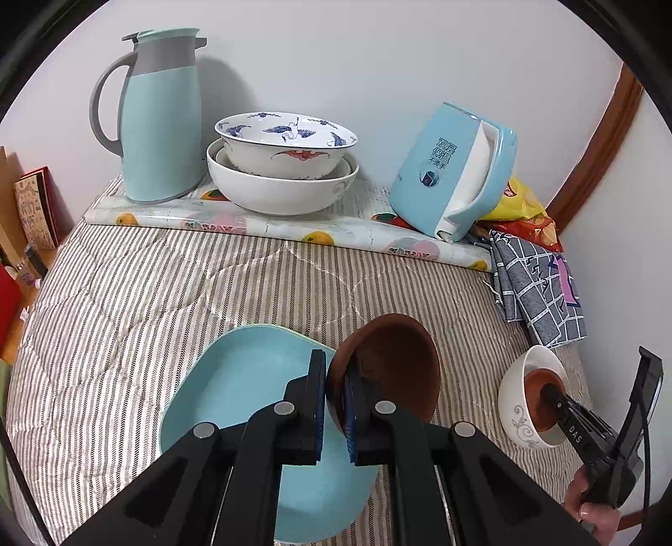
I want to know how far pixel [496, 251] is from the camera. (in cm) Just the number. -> 32.5
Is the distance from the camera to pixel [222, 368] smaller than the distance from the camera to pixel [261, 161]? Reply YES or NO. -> YES
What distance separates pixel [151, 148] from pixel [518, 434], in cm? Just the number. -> 51.4
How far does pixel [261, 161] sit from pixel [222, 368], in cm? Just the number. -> 20.0
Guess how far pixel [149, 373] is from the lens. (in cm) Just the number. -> 17.1
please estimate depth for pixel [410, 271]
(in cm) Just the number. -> 31.7
